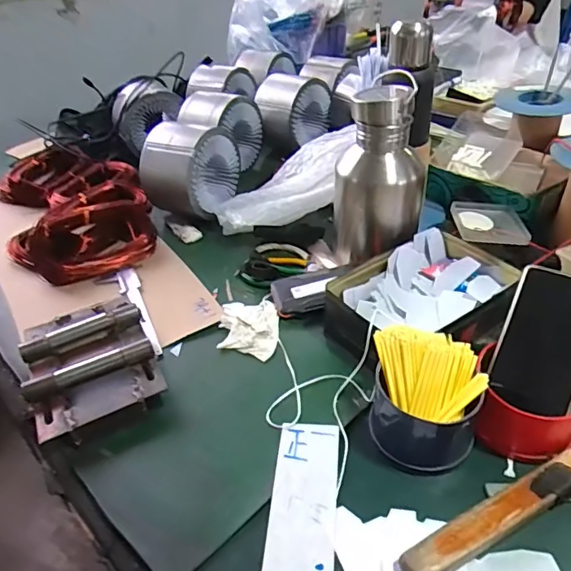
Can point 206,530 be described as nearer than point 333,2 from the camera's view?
Yes

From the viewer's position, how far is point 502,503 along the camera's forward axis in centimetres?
40.8

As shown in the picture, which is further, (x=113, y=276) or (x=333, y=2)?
(x=333, y=2)

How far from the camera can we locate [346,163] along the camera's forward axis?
683mm

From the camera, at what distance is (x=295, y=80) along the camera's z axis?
1.085 meters

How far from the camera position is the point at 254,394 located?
1.801ft

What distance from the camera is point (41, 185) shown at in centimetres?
105.0

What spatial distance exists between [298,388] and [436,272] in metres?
0.250

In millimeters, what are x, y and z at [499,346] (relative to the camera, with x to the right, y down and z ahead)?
(217, 62, 497)

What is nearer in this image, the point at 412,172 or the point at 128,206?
the point at 412,172

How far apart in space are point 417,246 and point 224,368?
306 mm

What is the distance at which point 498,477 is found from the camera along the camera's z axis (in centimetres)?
46.1

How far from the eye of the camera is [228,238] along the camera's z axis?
83.3 cm

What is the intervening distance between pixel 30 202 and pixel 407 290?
83.8 centimetres

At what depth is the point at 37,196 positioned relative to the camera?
41.52 inches

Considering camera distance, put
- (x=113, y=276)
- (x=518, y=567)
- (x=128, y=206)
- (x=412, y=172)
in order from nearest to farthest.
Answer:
(x=518, y=567), (x=412, y=172), (x=113, y=276), (x=128, y=206)

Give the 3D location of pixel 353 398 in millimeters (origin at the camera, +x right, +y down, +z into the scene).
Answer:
(74, 123, 537)

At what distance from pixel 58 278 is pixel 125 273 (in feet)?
0.350

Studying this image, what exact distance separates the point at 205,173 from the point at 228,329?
0.328m

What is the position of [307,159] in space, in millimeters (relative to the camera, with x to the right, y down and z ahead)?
(39, -228, 891)

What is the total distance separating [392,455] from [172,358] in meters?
0.286

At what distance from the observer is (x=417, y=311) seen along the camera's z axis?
23.76 inches

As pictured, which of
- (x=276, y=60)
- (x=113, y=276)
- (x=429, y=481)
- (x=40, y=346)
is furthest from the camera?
(x=276, y=60)
